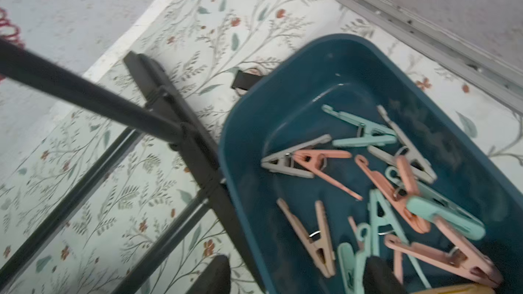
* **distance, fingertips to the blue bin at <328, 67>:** 7.6 inches
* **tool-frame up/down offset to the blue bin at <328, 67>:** 1.2 inches up
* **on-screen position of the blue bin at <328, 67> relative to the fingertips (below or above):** above
